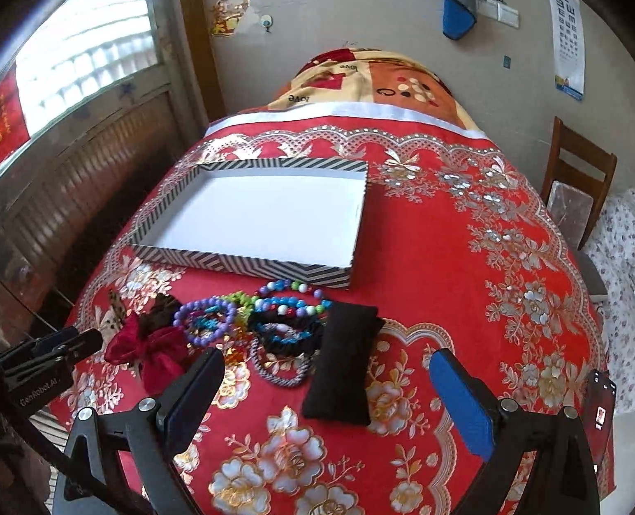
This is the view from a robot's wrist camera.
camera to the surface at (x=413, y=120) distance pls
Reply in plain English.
The range from the camera to the surface at (x=413, y=120) is 47.8 cm.

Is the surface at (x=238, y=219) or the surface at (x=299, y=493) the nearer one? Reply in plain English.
Of the surface at (x=238, y=219) and the surface at (x=299, y=493), the camera is closer to the surface at (x=299, y=493).

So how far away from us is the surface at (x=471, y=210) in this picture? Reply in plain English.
In camera coordinates, the surface at (x=471, y=210) has a depth of 34.7 cm.

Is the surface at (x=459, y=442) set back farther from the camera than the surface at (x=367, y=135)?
No

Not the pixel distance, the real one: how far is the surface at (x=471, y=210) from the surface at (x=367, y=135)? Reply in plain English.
Straight-line distance, the surface at (x=471, y=210) to the surface at (x=367, y=135): 26.2 cm.

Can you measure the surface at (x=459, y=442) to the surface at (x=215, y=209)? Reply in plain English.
A string stretched from the surface at (x=459, y=442) to the surface at (x=215, y=209) would measure 44.6 cm.

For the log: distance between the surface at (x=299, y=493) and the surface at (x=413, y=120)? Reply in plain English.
The actual distance between the surface at (x=299, y=493) and the surface at (x=413, y=120) is close to 64.7 cm.

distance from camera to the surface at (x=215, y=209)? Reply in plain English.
Seen from the camera, the surface at (x=215, y=209) lies at a depth of 39.0 cm.

